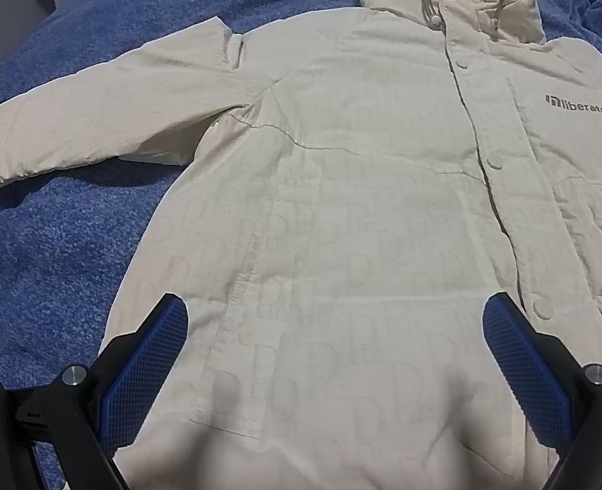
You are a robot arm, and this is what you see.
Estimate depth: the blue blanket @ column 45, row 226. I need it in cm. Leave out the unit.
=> 23.9
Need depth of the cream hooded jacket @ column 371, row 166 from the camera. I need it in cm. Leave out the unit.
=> 26.9
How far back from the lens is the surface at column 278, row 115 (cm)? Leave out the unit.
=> 29.7
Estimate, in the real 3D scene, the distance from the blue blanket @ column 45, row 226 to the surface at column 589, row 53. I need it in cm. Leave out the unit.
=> 67.1
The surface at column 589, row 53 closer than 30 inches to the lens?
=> Yes.
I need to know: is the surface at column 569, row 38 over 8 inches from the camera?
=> Yes.
